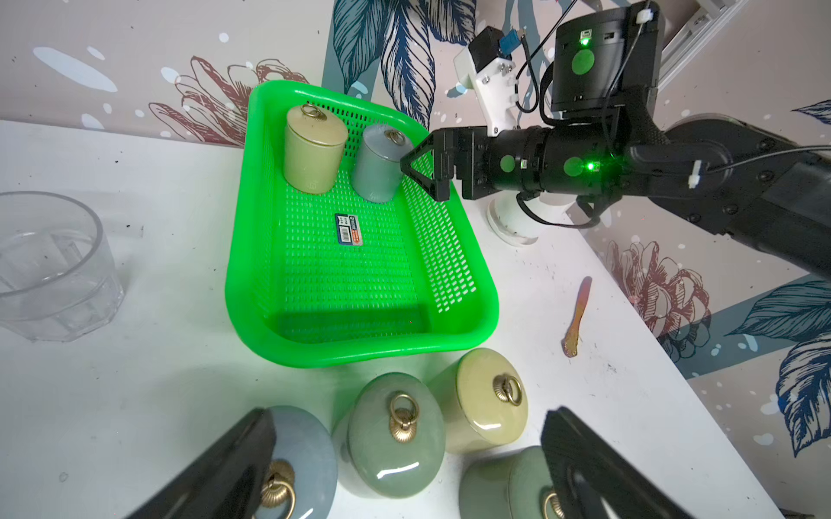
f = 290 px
Given the blue-grey glazed cylindrical canister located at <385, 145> and the green basket located at <327, 303>, the object closer to the gripper's fingertips is the green basket.
With respect to the sticker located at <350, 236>, the fingertips show up on the right side of the frame.
the on-screen vertical direction for getting the sticker to the blue-grey glazed cylindrical canister is up
